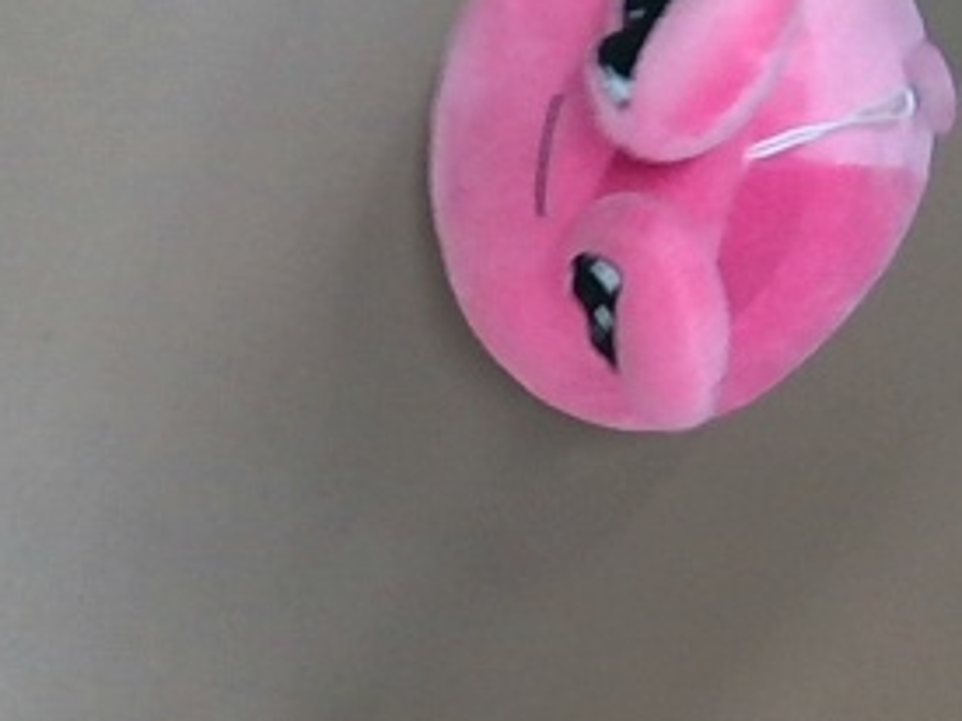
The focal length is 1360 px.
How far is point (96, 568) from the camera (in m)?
0.598
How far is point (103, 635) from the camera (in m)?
0.613
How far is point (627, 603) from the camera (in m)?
0.588
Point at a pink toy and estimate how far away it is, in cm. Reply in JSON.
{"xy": [694, 103], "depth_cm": 32.0}
